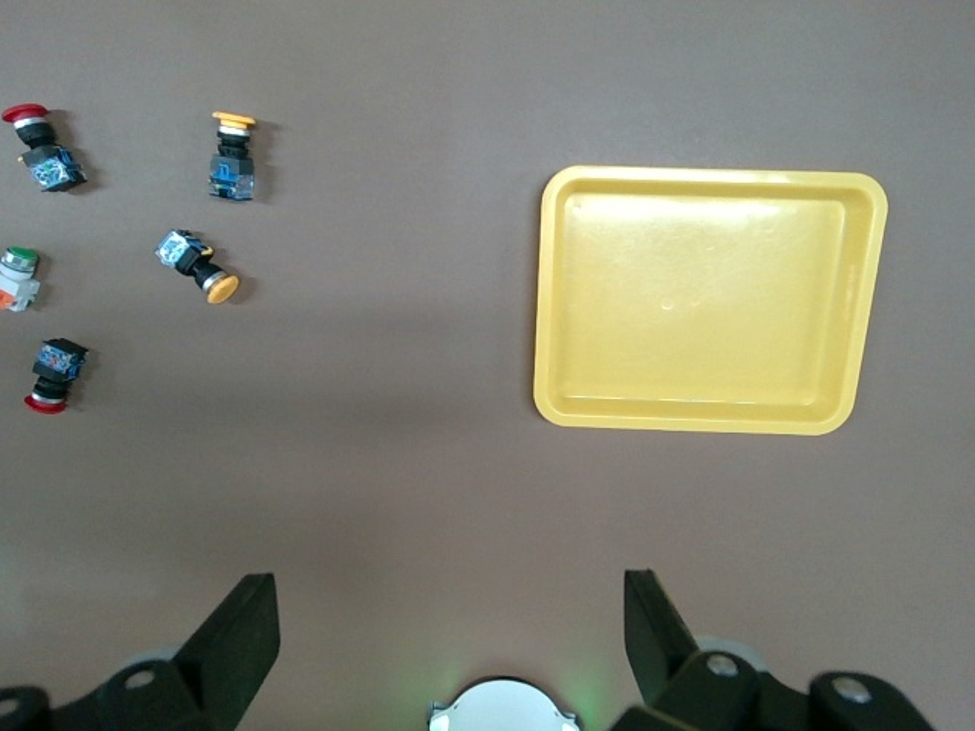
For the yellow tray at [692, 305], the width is 34cm.
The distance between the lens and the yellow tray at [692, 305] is 62cm.
